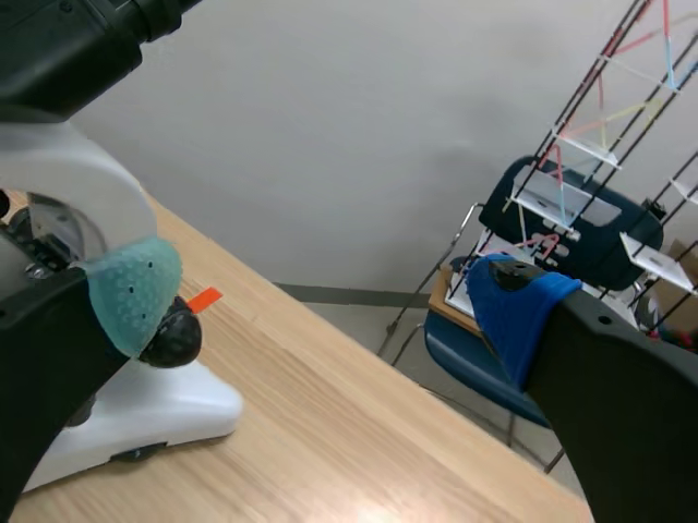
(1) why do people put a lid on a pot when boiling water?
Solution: it traps the heat so the water boils faster.
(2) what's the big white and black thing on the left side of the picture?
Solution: a microscope
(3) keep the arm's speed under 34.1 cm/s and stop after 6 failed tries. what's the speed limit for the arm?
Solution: 34.1 cm/s
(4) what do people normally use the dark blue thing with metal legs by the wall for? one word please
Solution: sitting
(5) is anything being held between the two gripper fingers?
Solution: no, nothing between them
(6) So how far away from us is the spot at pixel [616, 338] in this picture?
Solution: About 2.9 inches
